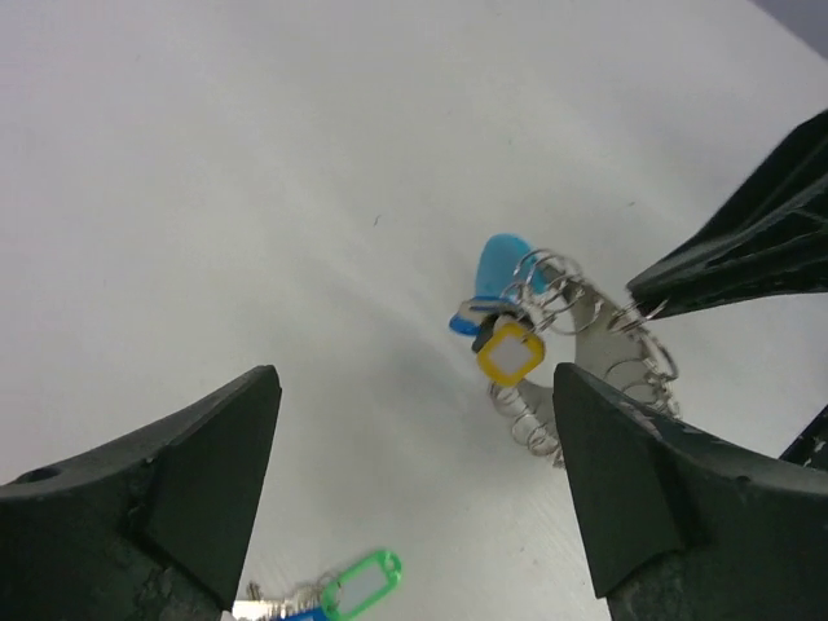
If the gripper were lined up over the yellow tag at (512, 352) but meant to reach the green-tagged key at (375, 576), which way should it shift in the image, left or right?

Left.

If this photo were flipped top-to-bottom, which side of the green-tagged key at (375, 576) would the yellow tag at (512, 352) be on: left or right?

Right.

